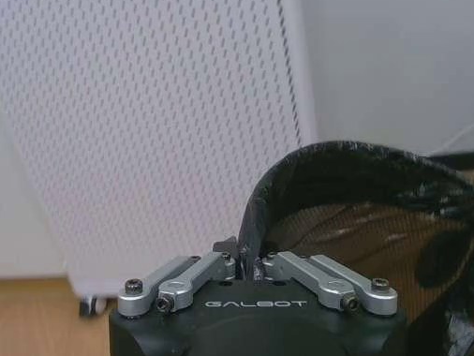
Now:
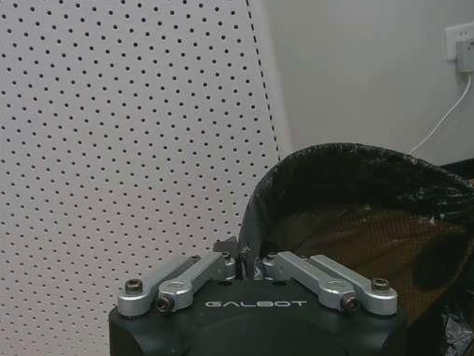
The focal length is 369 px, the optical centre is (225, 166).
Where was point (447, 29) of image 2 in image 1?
out of view
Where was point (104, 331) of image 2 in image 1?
[153, 241]
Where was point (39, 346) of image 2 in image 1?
[108, 244]
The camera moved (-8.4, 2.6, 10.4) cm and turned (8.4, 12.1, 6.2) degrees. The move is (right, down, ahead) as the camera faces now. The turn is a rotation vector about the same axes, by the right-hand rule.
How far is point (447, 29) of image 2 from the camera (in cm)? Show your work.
Match in image 1: out of view, so can't triangulate
Depth by eye ≈ 95.5 cm
